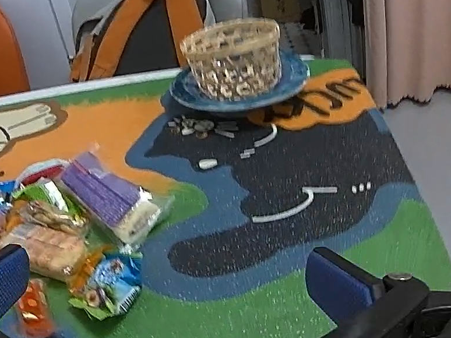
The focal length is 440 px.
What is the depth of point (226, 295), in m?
0.279
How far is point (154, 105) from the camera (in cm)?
55.0
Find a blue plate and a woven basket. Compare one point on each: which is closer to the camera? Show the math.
Blue plate: at (186, 92), depth ≈ 49.0 cm
Woven basket: at (234, 60), depth ≈ 43.7 cm
Compare the depths: 43.7 < 49.0
Closer: woven basket
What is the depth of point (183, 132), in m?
0.479
